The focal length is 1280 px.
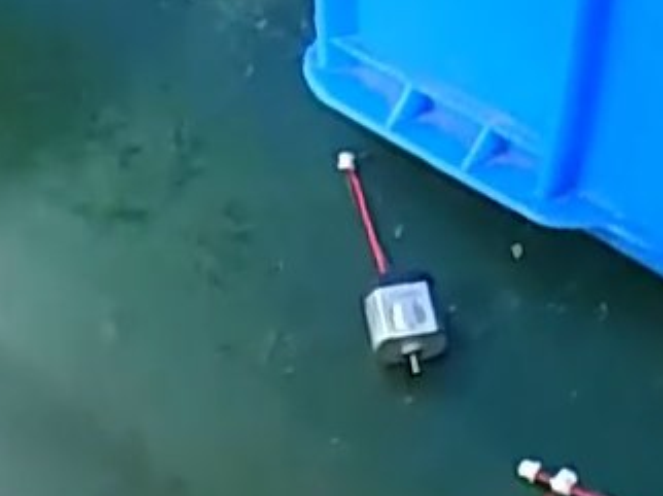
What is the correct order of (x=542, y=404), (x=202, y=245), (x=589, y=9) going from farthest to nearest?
(x=202, y=245), (x=542, y=404), (x=589, y=9)

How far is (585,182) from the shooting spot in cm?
34.3

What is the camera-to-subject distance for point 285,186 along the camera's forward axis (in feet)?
1.314

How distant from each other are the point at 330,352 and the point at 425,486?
4.9 cm

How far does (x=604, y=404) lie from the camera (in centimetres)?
33.4

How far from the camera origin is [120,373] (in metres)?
0.352

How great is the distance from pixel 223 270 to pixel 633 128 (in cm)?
12.6

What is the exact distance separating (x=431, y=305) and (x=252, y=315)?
0.175ft

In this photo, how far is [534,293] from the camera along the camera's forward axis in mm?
361

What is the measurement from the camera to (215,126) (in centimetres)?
42.1

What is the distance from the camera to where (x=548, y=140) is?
1.127 feet

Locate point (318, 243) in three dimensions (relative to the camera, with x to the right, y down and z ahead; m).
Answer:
(-0.004, -0.001, 0.381)

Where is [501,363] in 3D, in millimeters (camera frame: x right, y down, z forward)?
(47, 32, 348)

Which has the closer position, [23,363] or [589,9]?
[589,9]

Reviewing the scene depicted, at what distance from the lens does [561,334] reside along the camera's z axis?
0.352 m

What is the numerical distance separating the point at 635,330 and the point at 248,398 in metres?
0.108

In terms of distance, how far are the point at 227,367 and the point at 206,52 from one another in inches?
5.27

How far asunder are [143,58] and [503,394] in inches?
7.12

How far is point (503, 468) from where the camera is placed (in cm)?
32.3

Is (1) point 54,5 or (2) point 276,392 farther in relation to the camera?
(1) point 54,5

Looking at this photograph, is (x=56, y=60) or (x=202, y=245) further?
(x=56, y=60)

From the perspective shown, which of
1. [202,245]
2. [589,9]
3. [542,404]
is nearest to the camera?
[589,9]

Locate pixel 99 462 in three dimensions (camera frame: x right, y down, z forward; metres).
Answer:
(-0.060, 0.056, 0.333)
